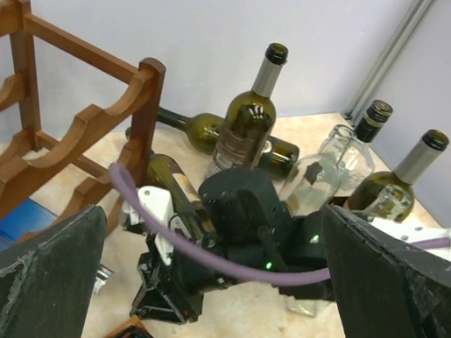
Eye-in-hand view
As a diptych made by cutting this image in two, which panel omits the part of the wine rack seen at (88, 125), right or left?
right
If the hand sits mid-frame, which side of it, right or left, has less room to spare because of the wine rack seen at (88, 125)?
left
